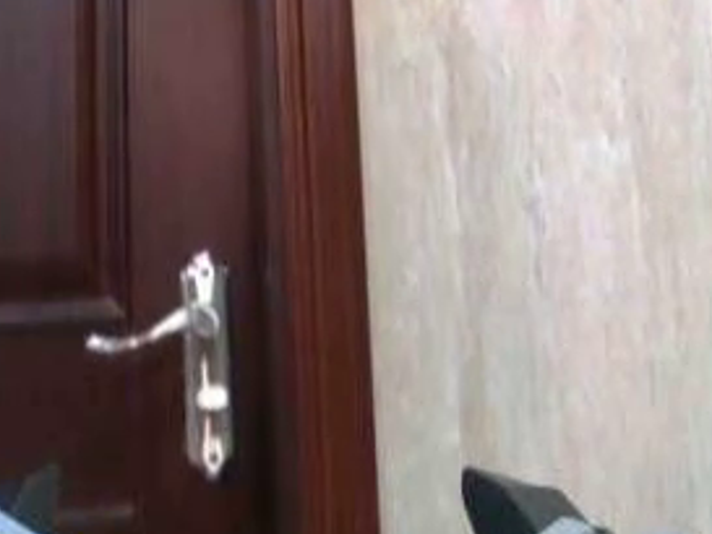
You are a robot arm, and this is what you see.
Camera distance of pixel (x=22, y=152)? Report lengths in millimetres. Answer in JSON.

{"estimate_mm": 737}

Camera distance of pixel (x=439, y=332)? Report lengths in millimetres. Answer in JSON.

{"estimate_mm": 712}

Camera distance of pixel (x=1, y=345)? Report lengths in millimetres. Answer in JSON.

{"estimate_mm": 717}

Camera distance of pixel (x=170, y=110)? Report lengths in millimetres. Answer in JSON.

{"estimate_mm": 772}

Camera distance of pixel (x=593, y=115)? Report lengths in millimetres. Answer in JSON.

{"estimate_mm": 761}

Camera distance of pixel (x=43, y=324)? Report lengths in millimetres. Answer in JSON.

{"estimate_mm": 728}

